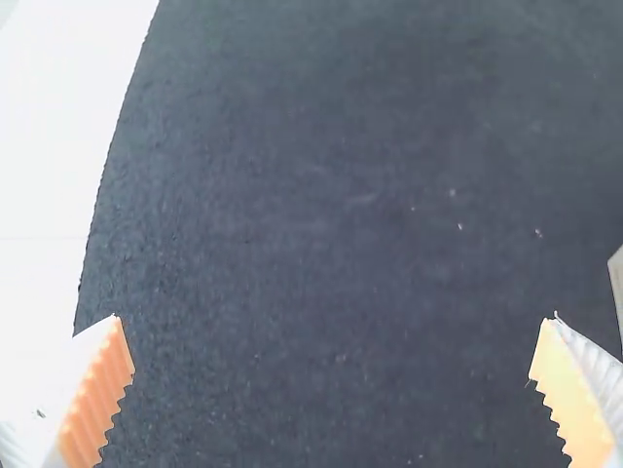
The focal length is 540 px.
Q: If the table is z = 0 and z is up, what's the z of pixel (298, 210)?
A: 0.0 centimeters.
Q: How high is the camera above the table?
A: 35.1 centimeters.
